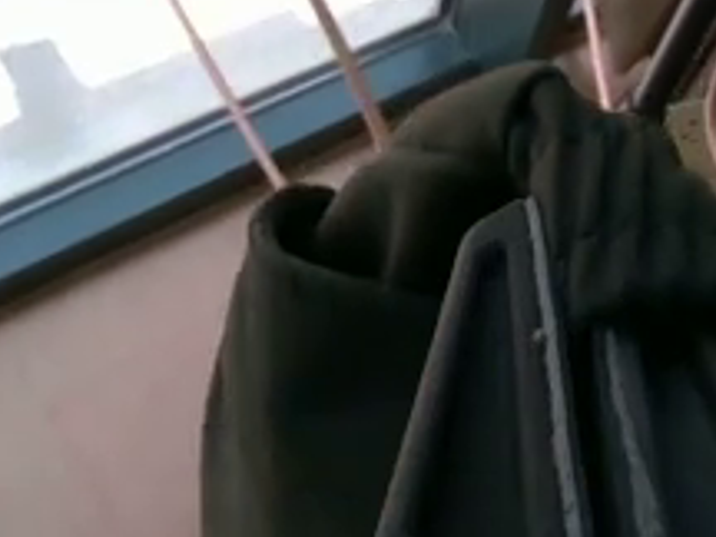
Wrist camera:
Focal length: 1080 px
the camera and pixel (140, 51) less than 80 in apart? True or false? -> true
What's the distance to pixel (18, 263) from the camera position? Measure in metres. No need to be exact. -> 1.44 m
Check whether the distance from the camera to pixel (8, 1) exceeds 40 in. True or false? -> true
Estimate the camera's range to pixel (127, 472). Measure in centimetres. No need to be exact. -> 136 cm
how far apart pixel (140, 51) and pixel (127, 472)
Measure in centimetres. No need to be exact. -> 54 cm
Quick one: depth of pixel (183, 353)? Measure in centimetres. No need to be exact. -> 145 cm
